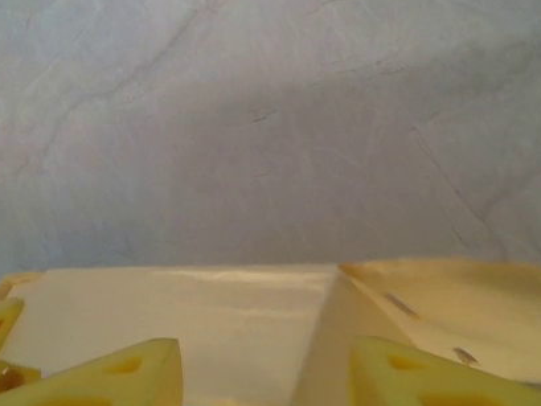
What distance separates the point at (533,314) from the camera? Use a full sentence.
The point at (533,314) lies at roughly 0.175 m from the camera.
What distance separates the point at (172,183) from the camera? Use a full sentence.
The point at (172,183) lies at roughly 0.301 m from the camera.
What distance separates the point at (468,363) from the camera? Use a full sentence.
The point at (468,363) lies at roughly 0.184 m from the camera.
What distance separates the point at (490,294) from the camera? Use a full sentence.
The point at (490,294) lies at roughly 0.184 m from the camera.
